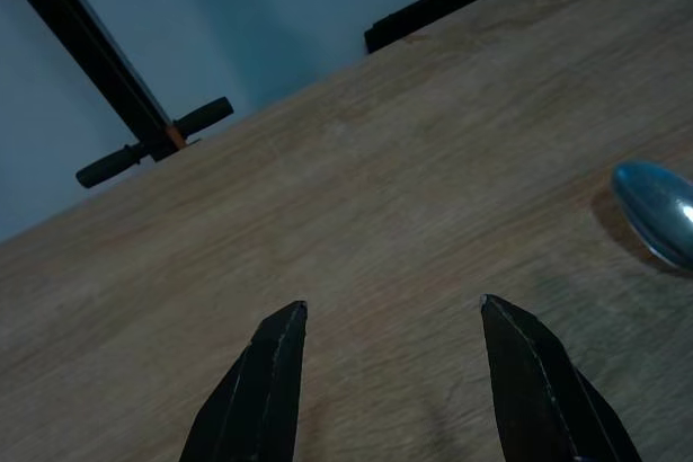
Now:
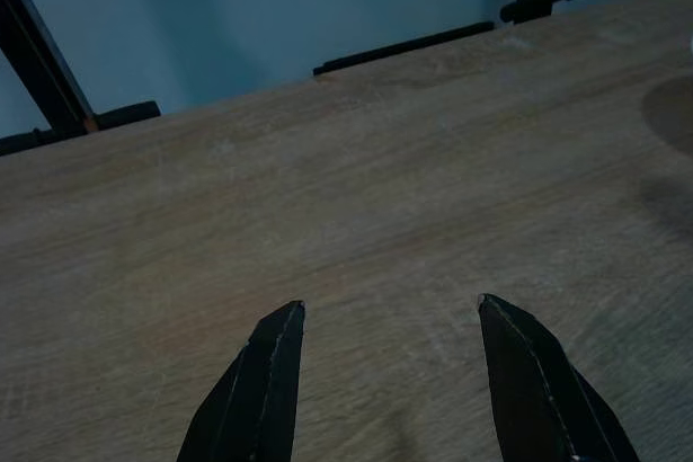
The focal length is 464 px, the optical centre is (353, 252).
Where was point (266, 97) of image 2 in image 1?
[362, 69]
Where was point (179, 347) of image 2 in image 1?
[364, 332]
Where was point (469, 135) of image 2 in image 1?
[597, 68]
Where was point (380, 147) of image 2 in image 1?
[501, 99]
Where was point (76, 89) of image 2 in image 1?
[153, 99]
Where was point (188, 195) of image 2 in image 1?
[319, 182]
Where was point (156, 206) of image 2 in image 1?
[291, 199]
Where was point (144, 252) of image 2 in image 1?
[296, 245]
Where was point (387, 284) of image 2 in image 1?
[558, 240]
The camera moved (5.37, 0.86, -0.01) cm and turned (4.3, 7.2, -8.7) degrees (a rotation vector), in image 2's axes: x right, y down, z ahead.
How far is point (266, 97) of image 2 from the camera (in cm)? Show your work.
Match in image 1: (362, 69)
Lens distortion: small
Without the rotation = (362, 69) rotated by (-4.3, -7.2, 8.7) degrees = (329, 107)
Shift in x = 329 − 266 = 63 px
Pixels from centre = 329 − 353 = -24 px
Depth = (focal length × move right − pixels from centre × move ahead) / shift = (464 × 5.37 − (-24) × (-0.01)) / 63 = (2491.68 − 0.24) / 63 = 2491.44 / 63 = 39.5 cm
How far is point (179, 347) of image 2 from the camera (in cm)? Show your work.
Match in image 1: (364, 332)
Lens distortion: small
Without the rotation = (364, 332) rotated by (-4.3, -7.2, 8.7) degrees = (290, 365)
Shift in x = 290 − 179 = 111 px
Pixels from centre = 290 − 353 = -63 px
Depth = (focal length × move right − pixels from centre × move ahead) / shift = (464 × 5.37 − (-63) × (-0.01)) / 111 = (2491.68 − 0.63) / 111 = 2491.05 / 111 = 22.4 cm
